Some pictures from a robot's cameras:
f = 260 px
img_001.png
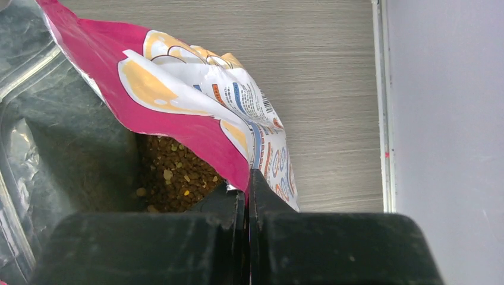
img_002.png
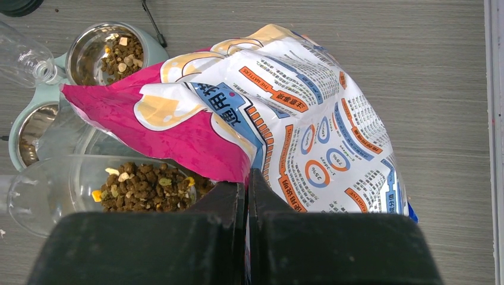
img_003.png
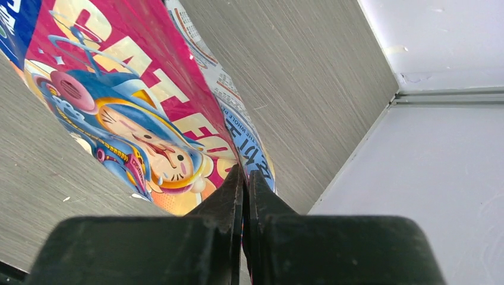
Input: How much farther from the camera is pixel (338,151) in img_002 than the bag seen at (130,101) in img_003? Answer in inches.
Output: 1.6 inches
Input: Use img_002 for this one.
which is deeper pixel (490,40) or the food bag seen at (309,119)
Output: pixel (490,40)
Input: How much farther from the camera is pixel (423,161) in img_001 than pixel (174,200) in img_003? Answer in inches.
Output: 9.5 inches
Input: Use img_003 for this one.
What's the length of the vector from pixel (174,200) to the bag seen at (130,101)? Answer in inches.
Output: 3.1 inches
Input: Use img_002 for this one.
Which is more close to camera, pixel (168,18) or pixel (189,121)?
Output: pixel (189,121)
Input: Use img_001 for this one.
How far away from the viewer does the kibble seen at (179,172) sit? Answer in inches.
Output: 16.2 inches
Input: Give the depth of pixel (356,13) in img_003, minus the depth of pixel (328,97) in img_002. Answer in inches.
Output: 13.4 inches
